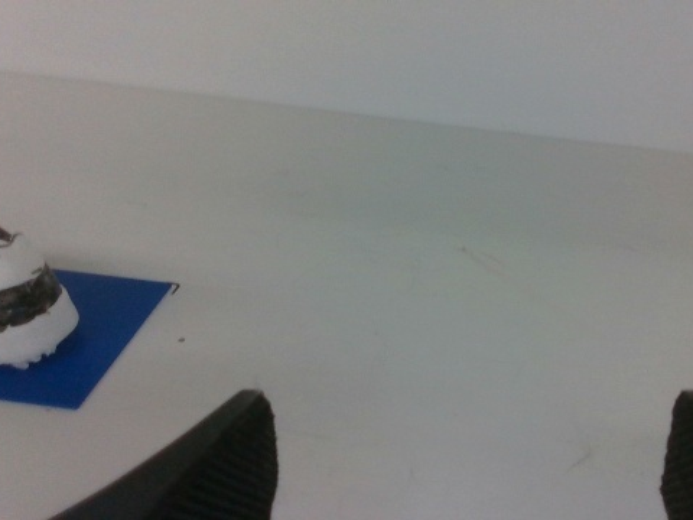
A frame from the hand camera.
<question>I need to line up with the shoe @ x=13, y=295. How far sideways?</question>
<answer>Left by 208 mm.</answer>
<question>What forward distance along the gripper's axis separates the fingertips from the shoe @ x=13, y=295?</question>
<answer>183 mm.</answer>
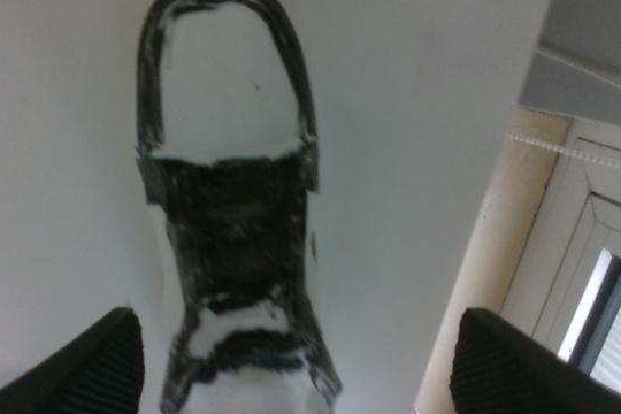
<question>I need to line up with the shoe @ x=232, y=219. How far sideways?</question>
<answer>Left by 16 mm.</answer>
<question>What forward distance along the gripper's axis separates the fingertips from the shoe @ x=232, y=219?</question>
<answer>20 mm.</answer>
